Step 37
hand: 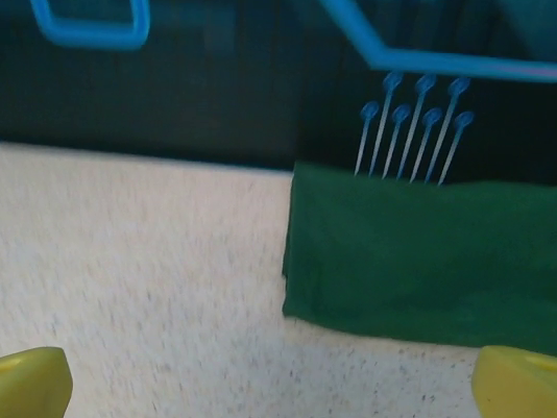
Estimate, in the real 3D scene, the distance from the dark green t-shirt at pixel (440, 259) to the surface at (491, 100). ~204 mm
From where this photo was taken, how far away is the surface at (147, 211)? ~452 mm
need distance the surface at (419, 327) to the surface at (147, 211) ~302 mm
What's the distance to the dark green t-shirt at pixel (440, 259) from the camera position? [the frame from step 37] ~397 mm
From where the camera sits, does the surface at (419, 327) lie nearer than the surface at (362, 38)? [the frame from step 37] Yes
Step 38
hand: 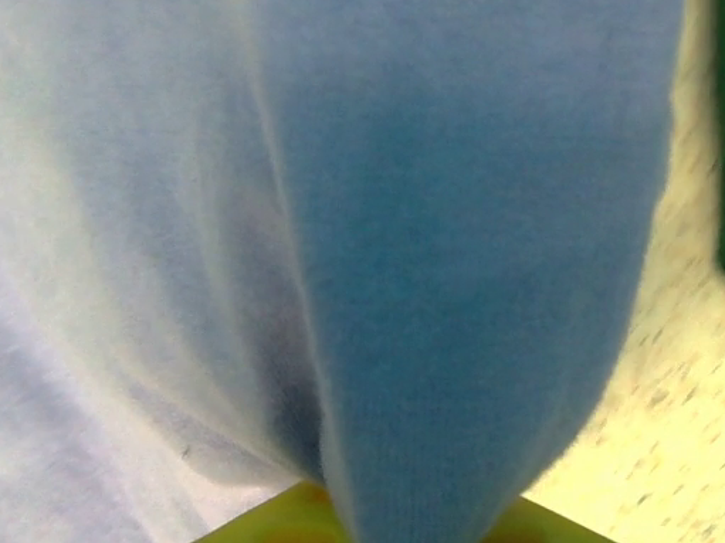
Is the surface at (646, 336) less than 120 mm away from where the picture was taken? No
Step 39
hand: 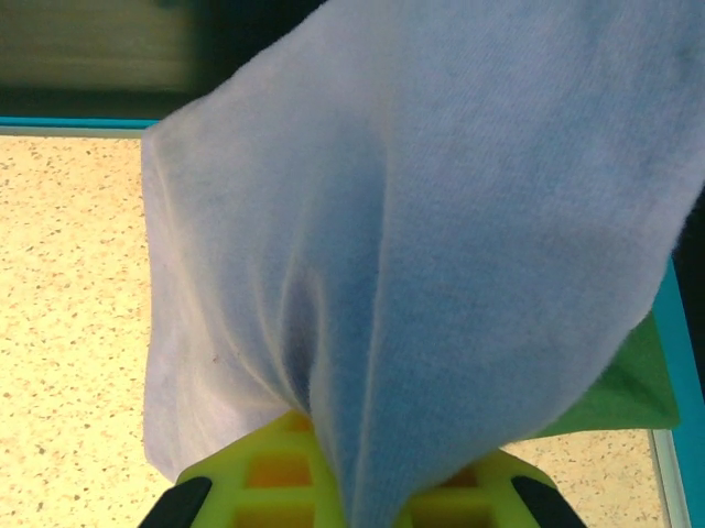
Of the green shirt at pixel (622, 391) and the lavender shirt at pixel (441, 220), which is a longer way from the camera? The green shirt
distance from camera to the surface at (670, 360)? ~348 mm
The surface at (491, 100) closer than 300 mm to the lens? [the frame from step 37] No
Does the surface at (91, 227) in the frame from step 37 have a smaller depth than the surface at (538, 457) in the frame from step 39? No
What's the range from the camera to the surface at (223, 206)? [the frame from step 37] ~468 mm
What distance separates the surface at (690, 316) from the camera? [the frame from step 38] ~185 mm
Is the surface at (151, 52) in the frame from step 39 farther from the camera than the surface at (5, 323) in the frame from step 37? No
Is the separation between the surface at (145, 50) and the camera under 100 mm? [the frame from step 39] No
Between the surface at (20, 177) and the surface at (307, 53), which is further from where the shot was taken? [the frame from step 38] The surface at (20, 177)
